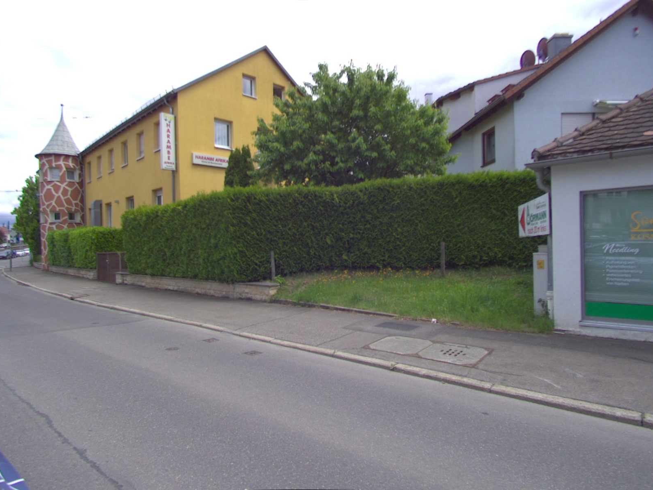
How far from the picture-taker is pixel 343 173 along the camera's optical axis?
39.3 ft

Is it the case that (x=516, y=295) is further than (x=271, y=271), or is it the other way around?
(x=271, y=271)

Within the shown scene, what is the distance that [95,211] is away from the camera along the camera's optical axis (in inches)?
1034

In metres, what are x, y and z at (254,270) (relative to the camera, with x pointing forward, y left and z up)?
(10.87, 1.94, -0.66)

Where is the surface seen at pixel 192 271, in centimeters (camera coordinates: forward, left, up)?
(1246, 418, -80)

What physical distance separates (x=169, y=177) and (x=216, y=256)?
9727 mm

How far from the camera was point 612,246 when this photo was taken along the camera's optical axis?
6023 millimetres

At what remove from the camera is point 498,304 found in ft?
26.5

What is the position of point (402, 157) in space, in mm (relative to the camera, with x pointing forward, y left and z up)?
(11993, -2192, 2486)

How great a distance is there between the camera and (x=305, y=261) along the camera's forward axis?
1086cm

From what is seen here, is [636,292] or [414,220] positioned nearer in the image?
[636,292]

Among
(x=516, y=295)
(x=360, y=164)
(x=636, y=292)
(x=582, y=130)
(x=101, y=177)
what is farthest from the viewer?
(x=101, y=177)

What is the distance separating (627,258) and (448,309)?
9.72 feet

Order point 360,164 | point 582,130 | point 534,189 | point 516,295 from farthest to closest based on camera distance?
point 360,164 → point 534,189 → point 516,295 → point 582,130

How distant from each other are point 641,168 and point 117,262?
708 inches

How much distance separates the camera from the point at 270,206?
10.7 metres

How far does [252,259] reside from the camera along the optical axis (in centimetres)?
1083

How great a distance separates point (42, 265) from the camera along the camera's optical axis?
32391 mm

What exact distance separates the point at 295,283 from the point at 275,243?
46.9 inches

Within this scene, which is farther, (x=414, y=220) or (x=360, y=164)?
(x=360, y=164)

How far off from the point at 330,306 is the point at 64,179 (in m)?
27.7

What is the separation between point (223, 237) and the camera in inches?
437

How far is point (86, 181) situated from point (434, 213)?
1091 inches
